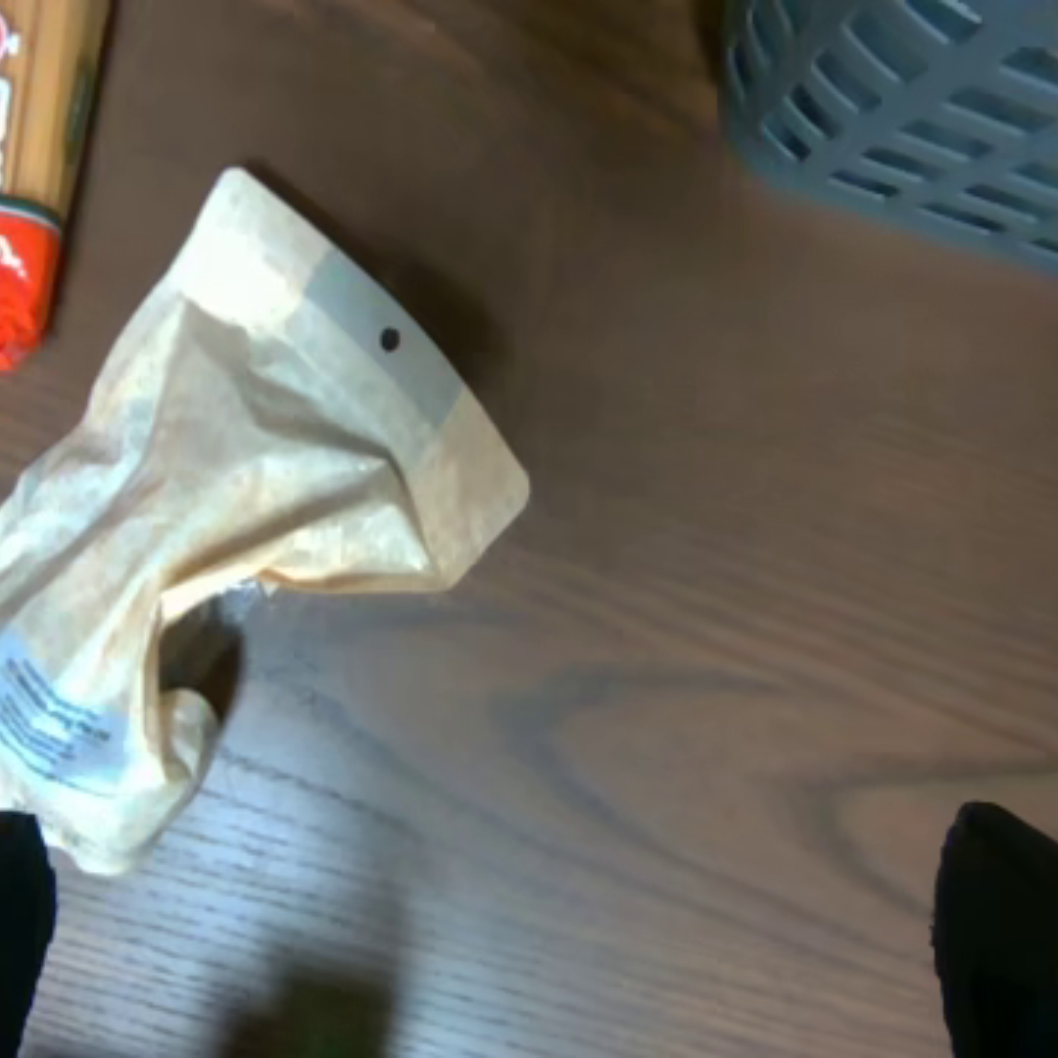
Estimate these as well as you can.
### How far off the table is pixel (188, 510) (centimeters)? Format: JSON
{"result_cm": 4.5}

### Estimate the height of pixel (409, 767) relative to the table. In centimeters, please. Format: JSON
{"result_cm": 0.0}

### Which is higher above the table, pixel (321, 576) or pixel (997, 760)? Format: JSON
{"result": "pixel (321, 576)"}

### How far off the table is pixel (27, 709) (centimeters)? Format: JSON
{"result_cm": 4.9}

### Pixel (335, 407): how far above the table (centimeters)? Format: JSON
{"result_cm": 2.4}

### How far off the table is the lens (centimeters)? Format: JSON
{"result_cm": 33.6}

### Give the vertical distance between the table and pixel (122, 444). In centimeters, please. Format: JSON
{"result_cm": 1.7}

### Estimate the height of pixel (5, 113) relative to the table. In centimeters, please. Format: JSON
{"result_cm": 3.3}

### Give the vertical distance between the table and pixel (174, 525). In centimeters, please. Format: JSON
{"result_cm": 4.6}

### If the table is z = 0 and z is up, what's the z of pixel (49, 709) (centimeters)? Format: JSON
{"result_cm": 5.1}

